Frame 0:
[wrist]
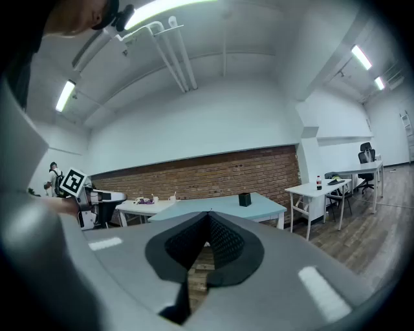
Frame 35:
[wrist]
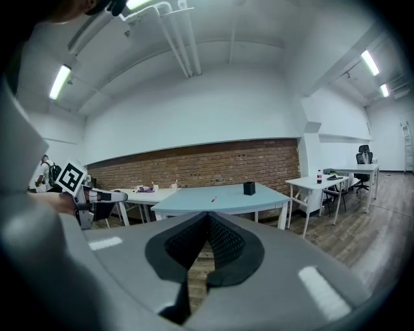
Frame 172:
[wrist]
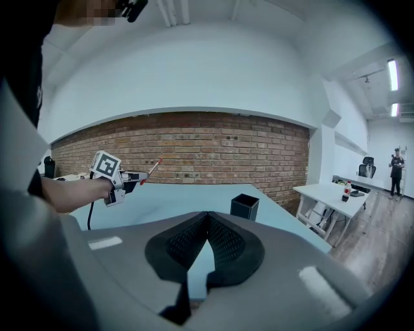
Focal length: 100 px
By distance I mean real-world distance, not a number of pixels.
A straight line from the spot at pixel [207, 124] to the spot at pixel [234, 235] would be 0.87 metres long.
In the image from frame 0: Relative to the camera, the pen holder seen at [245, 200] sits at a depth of 0.85 metres.
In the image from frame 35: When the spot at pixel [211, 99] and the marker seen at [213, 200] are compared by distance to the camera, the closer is the marker seen at [213, 200].
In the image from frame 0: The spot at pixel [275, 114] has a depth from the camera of 1.32 metres.
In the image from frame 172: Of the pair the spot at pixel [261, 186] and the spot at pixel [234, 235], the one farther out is the spot at pixel [261, 186].
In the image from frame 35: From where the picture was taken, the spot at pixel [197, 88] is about 1.37 metres away.
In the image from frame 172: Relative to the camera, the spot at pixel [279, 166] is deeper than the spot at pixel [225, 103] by 0.21 metres.
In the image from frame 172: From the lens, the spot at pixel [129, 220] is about 0.34 metres away.
